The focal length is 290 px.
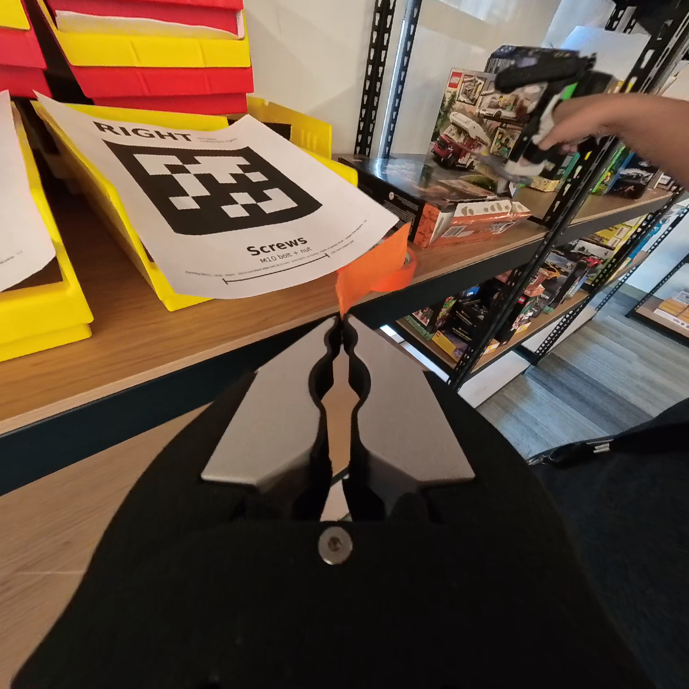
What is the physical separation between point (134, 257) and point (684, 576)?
0.431 meters

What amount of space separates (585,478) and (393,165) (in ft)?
1.813

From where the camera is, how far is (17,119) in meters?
0.243

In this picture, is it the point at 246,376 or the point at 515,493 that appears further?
the point at 246,376

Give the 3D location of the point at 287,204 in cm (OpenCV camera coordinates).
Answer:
(-5.9, -14.6, 30.2)

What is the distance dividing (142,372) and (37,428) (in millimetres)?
62

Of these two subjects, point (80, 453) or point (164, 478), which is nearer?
point (164, 478)

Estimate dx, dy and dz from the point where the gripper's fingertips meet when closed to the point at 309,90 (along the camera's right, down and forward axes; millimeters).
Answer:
(-88, -620, 570)

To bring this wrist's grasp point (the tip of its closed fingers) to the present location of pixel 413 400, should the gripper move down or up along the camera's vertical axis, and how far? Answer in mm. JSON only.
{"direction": "down", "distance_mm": 31}

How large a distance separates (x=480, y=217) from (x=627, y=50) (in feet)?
4.214

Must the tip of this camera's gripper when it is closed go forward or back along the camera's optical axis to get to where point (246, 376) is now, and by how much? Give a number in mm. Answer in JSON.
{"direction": "back", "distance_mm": 58}

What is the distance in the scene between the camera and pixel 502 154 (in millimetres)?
706

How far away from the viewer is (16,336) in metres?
0.171

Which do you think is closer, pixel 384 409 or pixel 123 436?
pixel 384 409

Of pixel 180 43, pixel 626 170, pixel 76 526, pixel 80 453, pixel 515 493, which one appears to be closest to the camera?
pixel 515 493

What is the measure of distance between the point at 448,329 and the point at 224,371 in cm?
97.1

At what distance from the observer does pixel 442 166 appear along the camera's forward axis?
83.5 centimetres

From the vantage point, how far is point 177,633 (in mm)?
41

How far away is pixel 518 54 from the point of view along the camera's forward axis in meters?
0.686

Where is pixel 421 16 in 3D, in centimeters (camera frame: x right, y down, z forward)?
(20.6, -87.5, 77.2)

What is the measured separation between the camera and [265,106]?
664 mm

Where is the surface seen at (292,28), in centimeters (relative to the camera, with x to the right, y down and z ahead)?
(-11.3, -69.0, 63.0)

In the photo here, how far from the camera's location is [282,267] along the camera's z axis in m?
0.243

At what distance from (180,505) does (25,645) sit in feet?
2.333

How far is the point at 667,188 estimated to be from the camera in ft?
4.190

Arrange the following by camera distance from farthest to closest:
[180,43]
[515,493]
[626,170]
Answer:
[626,170] > [180,43] > [515,493]

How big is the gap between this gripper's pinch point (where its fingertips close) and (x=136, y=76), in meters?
0.426
